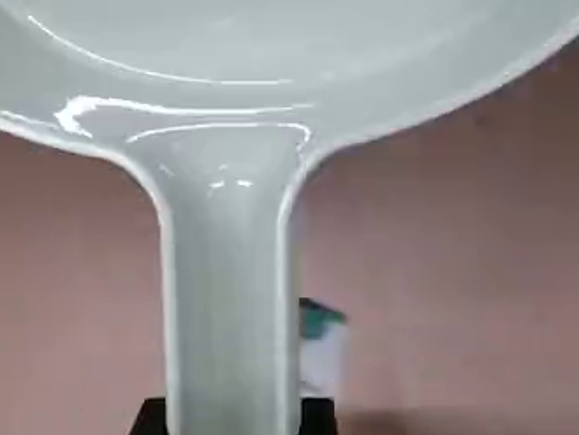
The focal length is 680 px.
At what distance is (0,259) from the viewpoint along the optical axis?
34.5 centimetres

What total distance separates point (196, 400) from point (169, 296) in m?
0.023

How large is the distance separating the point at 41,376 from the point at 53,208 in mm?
99

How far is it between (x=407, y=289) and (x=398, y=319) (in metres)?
0.016

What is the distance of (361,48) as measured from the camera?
201mm

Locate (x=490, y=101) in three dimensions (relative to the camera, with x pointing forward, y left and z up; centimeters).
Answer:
(28.1, -8.3, 4.8)

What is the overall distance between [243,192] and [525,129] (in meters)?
0.164

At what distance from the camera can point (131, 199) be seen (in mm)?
322

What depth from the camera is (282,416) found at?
148mm

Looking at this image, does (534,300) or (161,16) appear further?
(534,300)

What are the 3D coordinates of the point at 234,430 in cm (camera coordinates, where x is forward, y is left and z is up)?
(15.1, 1.2, -4.6)

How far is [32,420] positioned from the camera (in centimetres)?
37.9

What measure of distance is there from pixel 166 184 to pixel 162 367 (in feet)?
0.707

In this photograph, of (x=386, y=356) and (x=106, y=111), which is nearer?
(x=106, y=111)

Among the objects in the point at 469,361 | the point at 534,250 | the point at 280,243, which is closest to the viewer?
the point at 280,243

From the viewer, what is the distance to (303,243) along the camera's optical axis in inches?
12.45

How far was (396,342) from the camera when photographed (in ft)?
1.074

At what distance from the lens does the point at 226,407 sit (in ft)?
0.495

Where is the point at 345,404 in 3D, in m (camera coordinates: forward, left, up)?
(0.344, -0.028, -0.093)

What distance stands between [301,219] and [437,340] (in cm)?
8.6

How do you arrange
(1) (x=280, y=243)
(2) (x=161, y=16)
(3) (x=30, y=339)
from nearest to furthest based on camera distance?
(1) (x=280, y=243) < (2) (x=161, y=16) < (3) (x=30, y=339)

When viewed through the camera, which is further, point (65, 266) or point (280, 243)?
point (65, 266)

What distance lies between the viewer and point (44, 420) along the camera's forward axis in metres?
0.378
